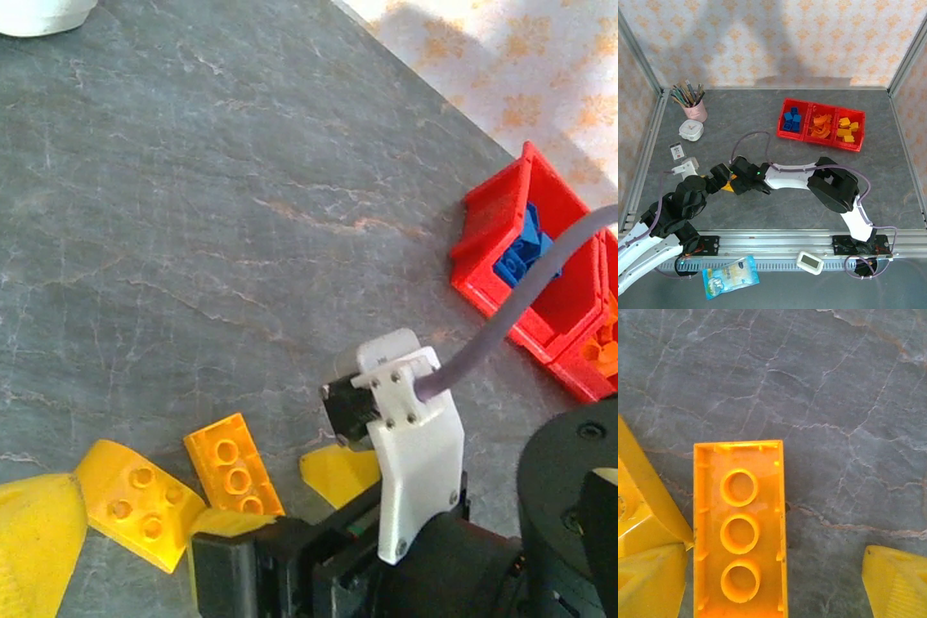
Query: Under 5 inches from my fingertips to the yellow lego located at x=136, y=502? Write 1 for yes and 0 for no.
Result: 0
